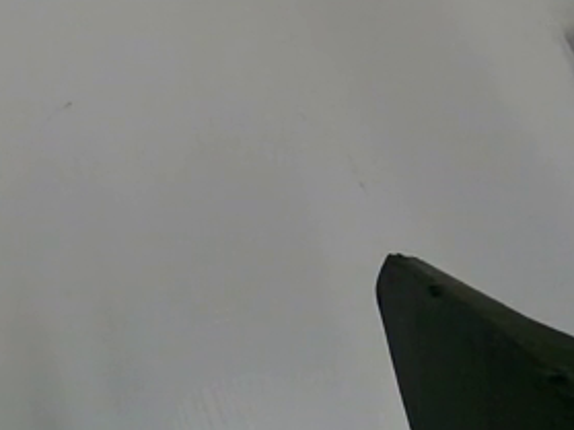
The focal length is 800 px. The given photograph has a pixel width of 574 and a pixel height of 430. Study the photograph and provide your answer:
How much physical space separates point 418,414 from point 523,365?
0.133 ft

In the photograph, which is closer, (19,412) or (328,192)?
(19,412)

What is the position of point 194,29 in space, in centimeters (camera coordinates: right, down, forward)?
(-5.5, -11.0, 47.1)

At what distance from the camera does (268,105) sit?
0.466 meters

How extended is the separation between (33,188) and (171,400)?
13.2cm

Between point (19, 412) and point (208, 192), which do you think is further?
point (208, 192)

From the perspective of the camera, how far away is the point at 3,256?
398 millimetres

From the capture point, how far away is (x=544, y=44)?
53.1 centimetres

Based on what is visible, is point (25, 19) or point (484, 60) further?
point (484, 60)

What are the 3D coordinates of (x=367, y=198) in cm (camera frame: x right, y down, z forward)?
(4.3, -1.0, 46.2)

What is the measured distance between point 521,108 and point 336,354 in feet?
0.649

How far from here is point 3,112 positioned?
42.3 centimetres

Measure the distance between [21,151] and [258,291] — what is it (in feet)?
0.484

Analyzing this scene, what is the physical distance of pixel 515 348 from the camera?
10.5 centimetres

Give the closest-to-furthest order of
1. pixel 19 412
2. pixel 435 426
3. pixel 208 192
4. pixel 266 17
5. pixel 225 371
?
pixel 435 426 < pixel 19 412 < pixel 225 371 < pixel 208 192 < pixel 266 17

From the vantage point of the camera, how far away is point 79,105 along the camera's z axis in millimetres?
436

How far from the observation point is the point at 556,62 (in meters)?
0.528

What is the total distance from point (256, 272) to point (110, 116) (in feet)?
0.389

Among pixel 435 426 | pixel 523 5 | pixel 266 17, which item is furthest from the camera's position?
pixel 523 5

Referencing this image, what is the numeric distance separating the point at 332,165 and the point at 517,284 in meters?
0.120

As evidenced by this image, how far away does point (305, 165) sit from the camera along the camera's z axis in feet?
1.507

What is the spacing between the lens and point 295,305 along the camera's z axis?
1.410 feet

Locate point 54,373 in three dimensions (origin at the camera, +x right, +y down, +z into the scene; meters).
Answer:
(-0.114, 0.078, 0.386)
